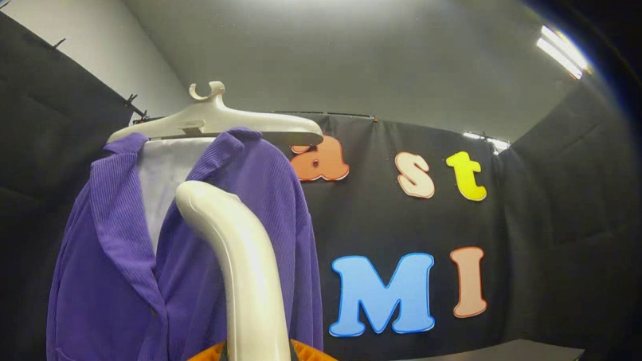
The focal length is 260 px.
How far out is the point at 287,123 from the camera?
1.320ft

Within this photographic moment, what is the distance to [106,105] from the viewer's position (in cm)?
85.0

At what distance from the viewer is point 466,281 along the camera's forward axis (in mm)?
786

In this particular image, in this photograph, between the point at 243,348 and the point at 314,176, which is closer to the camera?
the point at 243,348

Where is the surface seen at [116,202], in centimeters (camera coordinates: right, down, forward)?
(-25.1, 1.9, 25.3)

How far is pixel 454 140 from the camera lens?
1167mm

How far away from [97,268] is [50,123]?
32.49 inches

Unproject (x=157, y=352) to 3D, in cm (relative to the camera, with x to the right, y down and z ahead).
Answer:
(-15.7, 19.5, 16.7)

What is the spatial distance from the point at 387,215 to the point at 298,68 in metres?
2.047

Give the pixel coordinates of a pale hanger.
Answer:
(218,121)

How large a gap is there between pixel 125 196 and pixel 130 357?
0.771ft

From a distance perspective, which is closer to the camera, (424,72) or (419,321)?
(419,321)

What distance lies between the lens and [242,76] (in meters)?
2.406

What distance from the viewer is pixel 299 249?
0.286 m

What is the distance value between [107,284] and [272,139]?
0.327 metres

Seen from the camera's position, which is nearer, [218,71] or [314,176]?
[314,176]

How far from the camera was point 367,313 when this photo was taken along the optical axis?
71.1 cm

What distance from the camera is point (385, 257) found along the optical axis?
2.700 ft

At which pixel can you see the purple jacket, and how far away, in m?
[138, 275], 0.200 m
